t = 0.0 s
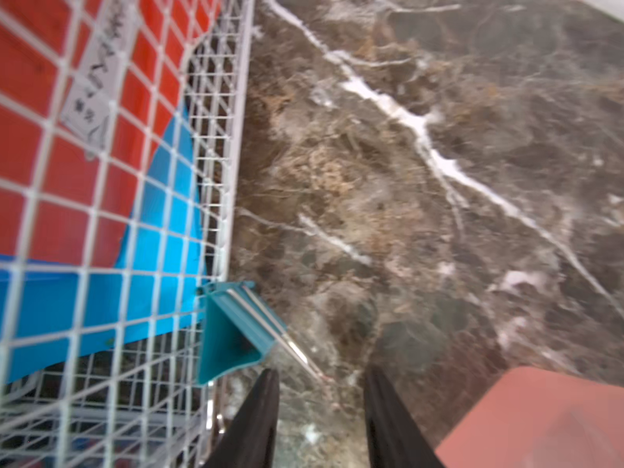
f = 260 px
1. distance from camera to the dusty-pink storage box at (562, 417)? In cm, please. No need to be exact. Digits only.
13
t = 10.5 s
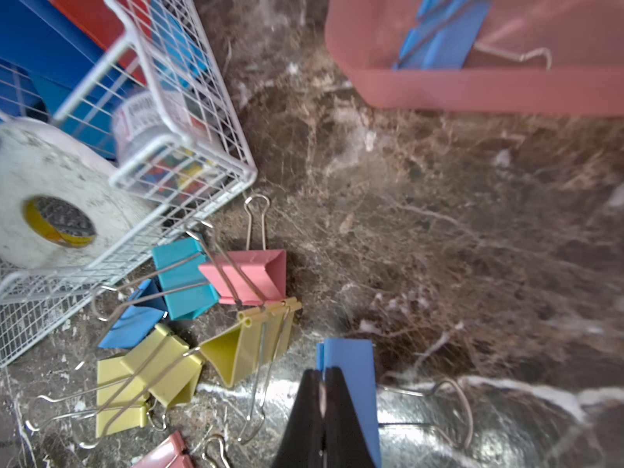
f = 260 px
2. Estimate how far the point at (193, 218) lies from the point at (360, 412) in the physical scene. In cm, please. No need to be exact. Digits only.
17
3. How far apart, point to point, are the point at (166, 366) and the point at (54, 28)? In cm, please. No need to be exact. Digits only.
22
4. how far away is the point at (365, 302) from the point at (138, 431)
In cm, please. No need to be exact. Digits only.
22
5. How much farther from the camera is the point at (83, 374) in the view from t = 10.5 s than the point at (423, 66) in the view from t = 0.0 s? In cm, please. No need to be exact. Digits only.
9
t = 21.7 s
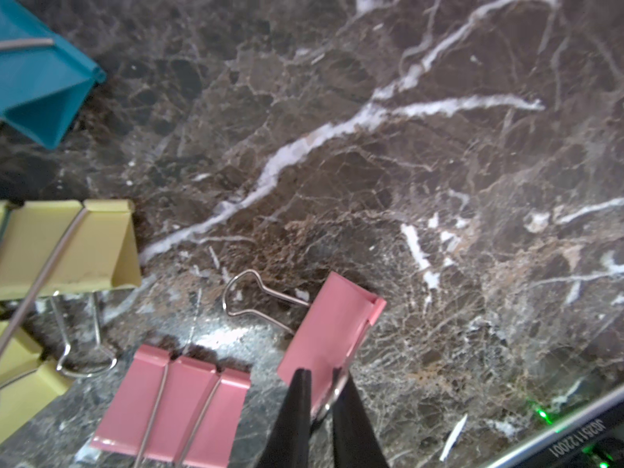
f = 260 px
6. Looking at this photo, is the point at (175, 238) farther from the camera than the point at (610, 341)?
No.
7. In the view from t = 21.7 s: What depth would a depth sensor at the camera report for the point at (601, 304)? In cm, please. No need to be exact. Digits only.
17
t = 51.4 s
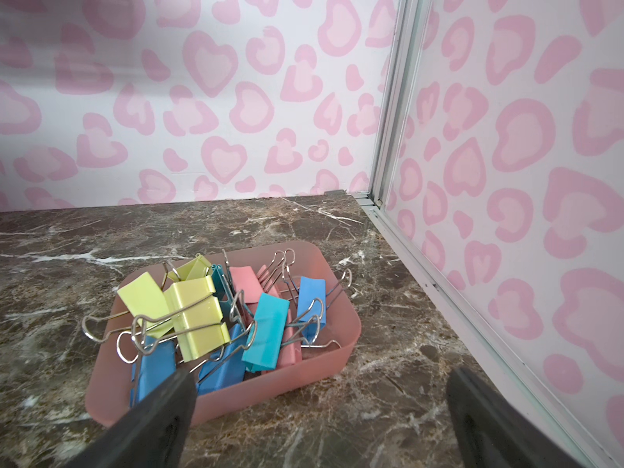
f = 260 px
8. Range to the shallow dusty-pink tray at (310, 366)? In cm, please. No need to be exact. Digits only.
19
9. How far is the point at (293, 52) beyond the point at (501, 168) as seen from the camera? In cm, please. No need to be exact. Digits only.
11
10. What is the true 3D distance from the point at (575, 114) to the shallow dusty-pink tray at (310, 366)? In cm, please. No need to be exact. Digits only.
31
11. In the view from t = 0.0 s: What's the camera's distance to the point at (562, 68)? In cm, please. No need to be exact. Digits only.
15
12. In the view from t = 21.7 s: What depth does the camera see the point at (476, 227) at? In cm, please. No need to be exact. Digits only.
14
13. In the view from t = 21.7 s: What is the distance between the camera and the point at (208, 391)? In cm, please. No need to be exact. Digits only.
11
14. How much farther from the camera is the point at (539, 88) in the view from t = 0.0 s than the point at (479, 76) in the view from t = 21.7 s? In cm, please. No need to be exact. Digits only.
3
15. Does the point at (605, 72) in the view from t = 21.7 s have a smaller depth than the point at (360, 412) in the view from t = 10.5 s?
No.
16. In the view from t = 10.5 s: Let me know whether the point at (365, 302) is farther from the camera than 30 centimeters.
No.
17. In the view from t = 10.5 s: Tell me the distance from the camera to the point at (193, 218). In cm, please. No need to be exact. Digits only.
20
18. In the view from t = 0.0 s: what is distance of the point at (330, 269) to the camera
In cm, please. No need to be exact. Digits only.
14
